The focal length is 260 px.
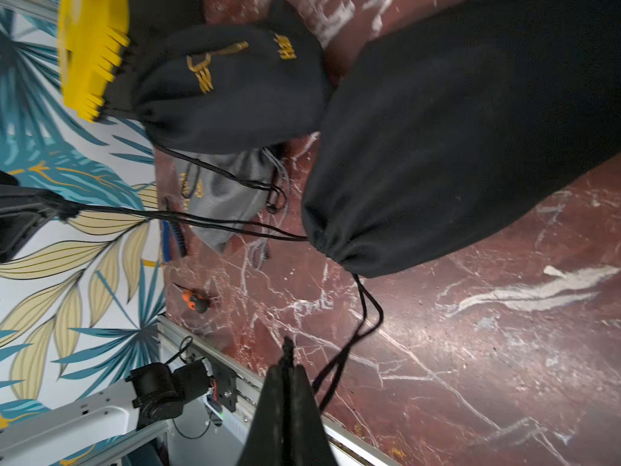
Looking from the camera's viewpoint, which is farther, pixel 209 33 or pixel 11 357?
pixel 11 357

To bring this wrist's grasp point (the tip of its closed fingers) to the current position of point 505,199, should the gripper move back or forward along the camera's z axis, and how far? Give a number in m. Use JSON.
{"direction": "forward", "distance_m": 0.065}

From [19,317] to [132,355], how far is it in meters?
0.269

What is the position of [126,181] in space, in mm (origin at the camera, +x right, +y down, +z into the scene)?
(-513, -134, 674)

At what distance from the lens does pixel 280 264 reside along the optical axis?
0.372 metres

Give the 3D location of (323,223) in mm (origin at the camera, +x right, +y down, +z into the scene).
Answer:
(11, -9, 245)

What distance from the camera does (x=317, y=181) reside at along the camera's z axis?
236mm

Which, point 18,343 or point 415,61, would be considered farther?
point 18,343

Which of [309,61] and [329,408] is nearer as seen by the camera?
[309,61]

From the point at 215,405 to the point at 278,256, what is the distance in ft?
1.246

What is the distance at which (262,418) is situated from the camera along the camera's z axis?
6.9 centimetres

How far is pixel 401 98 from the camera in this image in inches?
7.34

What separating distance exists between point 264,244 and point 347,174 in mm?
204

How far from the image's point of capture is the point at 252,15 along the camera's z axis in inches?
14.45

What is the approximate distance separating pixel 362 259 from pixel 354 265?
0.010 meters

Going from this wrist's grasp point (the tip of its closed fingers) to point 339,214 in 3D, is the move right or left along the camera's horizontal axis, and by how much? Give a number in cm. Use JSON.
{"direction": "right", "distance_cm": 3.2}

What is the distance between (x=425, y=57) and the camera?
0.174 meters

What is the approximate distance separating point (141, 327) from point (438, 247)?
814 millimetres

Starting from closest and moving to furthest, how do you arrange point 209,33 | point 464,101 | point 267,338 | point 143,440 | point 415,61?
point 464,101 → point 415,61 → point 209,33 → point 267,338 → point 143,440

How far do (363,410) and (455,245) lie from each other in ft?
0.710

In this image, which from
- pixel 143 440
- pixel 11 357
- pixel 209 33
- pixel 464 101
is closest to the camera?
pixel 464 101

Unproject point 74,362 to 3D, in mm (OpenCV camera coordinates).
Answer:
(-585, 298, 593)

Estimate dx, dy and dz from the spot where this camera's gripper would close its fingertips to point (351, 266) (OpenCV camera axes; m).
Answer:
(0.043, -0.023, 0.134)

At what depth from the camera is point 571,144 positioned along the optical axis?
0.482 feet

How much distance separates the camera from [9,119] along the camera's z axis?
1.649 ft

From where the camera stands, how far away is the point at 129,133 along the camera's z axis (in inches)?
26.81

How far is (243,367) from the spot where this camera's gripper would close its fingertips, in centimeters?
42.7
